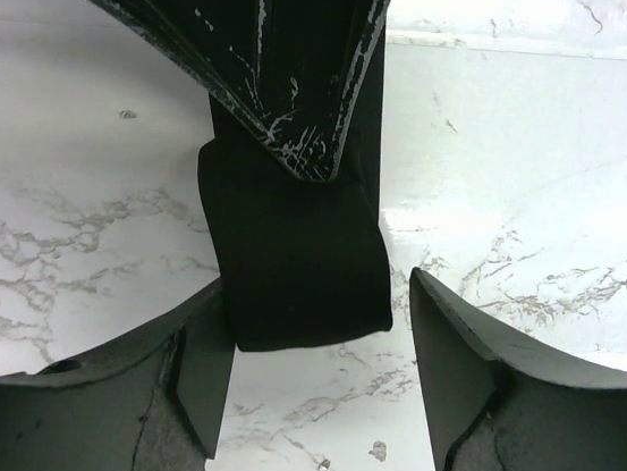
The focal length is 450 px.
The picture puts the flat strip at <294, 253> at a depth of 13.6cm.
The picture puts the point at <460, 157> at a depth of 16.1cm.
The picture puts the point at <85, 34> at a depth of 14.1cm.
The picture puts the point at <548, 200> at a depth of 16.8cm.
The picture puts the point at <102, 146> at a depth of 15.2cm.
